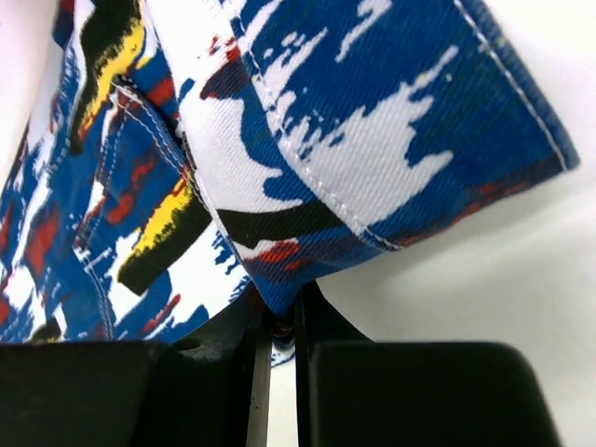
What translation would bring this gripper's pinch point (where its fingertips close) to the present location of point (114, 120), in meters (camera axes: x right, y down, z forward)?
(-0.097, -0.077, 0.051)

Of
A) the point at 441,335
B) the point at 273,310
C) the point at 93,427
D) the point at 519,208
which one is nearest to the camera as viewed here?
the point at 93,427

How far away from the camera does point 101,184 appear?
21.6 cm

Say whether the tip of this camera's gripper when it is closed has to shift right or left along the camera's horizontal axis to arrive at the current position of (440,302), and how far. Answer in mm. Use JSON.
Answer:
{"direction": "right", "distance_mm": 63}

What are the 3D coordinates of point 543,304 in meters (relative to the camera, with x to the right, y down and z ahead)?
(0.087, 0.028, 0.130)

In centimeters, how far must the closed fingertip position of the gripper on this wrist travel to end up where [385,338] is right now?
5.8

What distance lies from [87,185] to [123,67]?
7.8cm

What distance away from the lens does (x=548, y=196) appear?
12.2 centimetres

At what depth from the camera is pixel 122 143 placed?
19.9cm

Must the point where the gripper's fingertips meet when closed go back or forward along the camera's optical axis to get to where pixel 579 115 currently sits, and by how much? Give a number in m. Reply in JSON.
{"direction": "back", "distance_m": 0.036}

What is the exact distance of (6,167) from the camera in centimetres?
31.5

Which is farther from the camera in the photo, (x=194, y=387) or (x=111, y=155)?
(x=111, y=155)

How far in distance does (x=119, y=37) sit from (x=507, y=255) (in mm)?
209

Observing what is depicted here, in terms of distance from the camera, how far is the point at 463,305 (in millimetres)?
145

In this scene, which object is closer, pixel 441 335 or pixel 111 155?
pixel 441 335

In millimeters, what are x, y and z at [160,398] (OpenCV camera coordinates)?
(-12, 15, 31)

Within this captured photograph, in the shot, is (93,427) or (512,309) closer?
(93,427)

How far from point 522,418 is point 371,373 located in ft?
0.04

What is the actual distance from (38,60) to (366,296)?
0.879ft

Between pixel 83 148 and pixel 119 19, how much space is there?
0.262 feet

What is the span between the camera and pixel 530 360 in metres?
0.14

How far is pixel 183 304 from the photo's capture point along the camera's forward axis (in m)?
0.19

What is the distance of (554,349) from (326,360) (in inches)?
5.43

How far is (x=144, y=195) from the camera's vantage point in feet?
0.65

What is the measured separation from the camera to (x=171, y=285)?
19.8 centimetres

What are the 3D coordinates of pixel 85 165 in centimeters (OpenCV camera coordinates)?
(-13.2, -3.8, 22.5)

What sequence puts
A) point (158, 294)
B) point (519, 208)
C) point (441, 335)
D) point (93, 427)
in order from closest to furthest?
point (93, 427)
point (519, 208)
point (441, 335)
point (158, 294)
